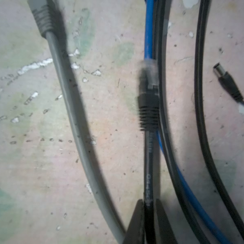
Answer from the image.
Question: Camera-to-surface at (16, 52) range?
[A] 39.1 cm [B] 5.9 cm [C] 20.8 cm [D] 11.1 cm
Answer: [D]

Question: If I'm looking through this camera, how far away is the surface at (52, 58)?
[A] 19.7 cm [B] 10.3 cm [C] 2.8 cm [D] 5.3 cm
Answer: [B]

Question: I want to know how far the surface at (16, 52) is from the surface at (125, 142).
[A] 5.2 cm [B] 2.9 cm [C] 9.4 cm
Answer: [C]

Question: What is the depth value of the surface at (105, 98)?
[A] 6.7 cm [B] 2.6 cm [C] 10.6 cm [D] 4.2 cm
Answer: [C]

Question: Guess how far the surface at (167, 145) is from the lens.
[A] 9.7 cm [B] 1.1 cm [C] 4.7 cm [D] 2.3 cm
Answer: [A]

